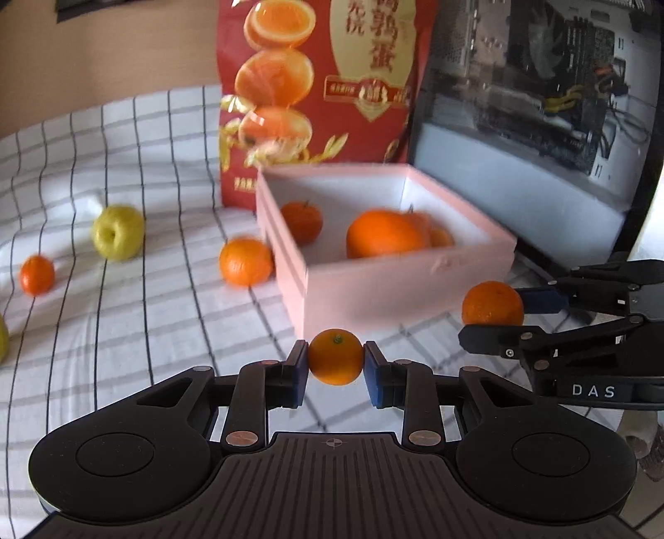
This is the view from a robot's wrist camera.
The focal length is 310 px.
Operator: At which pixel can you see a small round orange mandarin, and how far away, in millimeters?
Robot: column 335, row 362, 130 millimeters
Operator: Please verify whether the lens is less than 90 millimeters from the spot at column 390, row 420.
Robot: no
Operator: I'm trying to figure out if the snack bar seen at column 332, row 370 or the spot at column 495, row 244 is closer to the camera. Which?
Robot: not found
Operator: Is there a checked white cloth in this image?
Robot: yes
